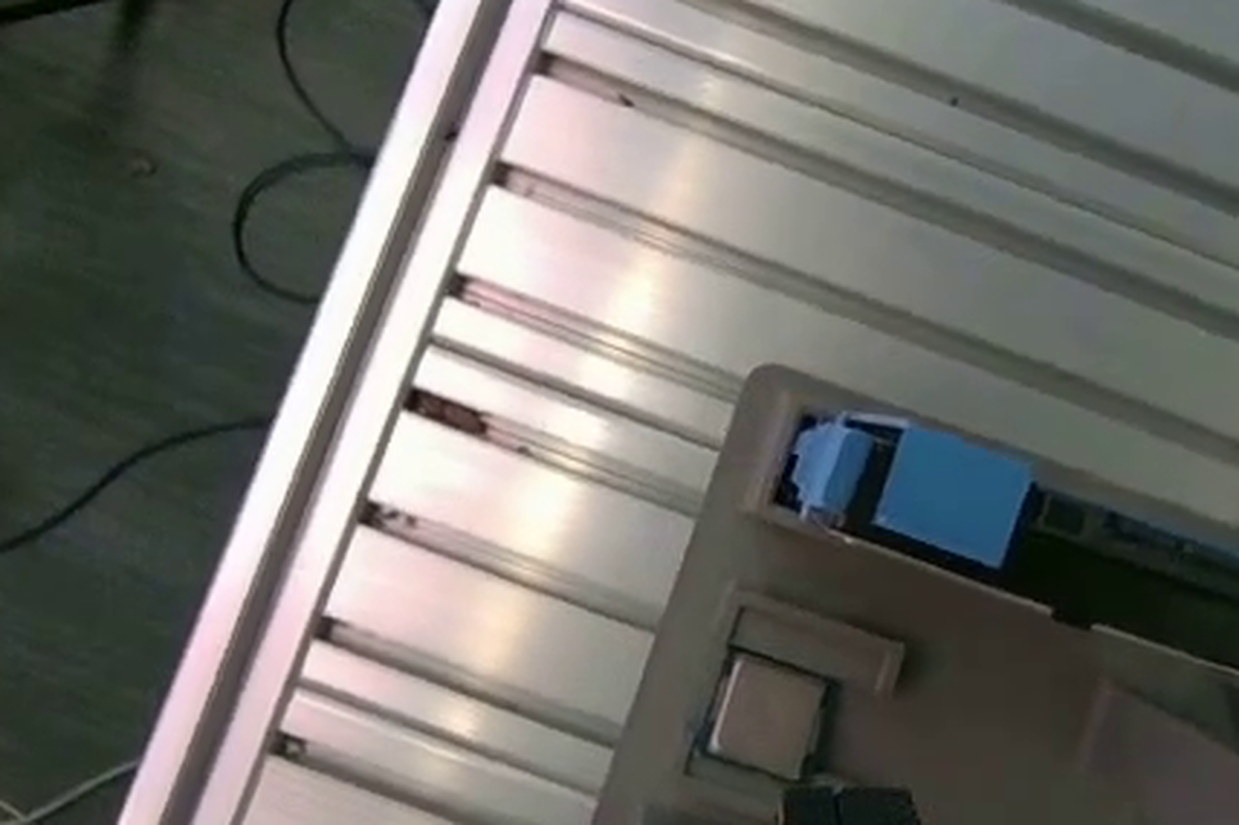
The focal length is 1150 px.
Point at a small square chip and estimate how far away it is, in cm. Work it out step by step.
Pixel: (765, 713)
Edges: (715, 701), (817, 732)
Size in the image = √((817 − 715)² + (732 − 701)²) = 107 px
Real size ≈ 3.3 cm
Distance = focal length × real size / size in the image = 1150 × 3.3 / 107 = 35.5 cm
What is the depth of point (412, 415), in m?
0.377
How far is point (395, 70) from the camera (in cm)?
122.8
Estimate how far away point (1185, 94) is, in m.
0.389
